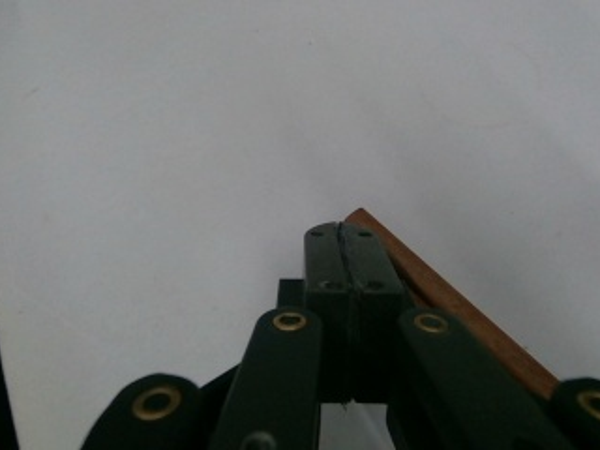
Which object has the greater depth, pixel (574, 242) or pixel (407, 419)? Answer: pixel (574, 242)
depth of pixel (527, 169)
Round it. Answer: 12 cm
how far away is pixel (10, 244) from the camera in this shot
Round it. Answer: 13 cm
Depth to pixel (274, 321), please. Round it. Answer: 7 cm
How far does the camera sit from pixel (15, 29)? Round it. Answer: 17 cm
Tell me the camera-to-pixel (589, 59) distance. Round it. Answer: 13 cm
